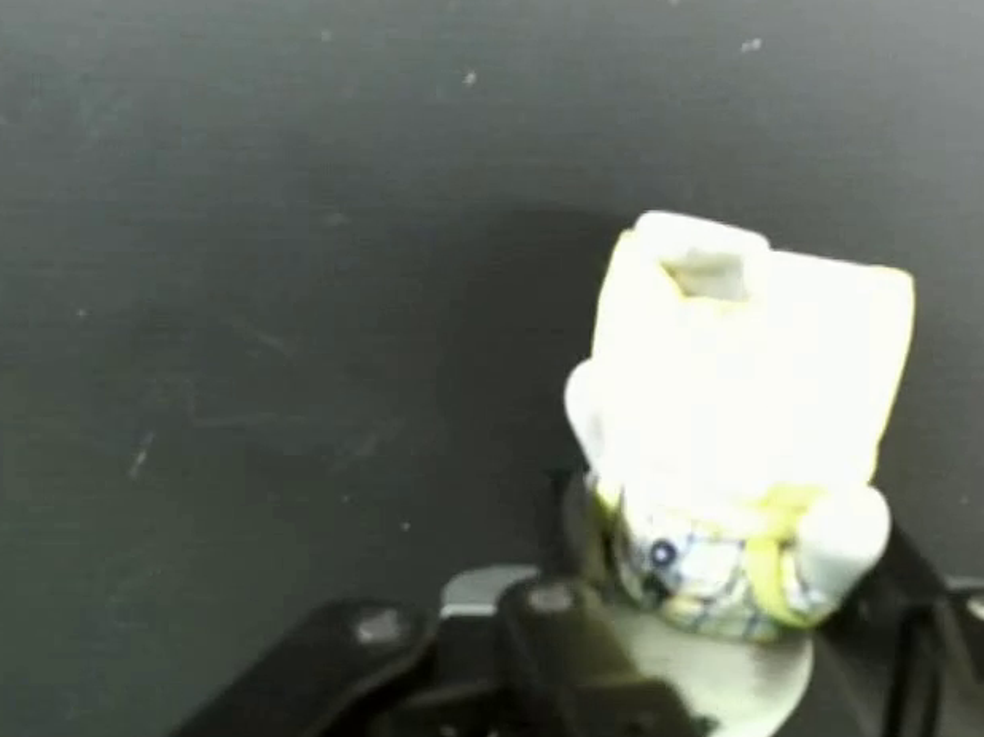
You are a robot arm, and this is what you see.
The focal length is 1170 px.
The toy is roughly 0.042m across.
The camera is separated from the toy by 0.147m.
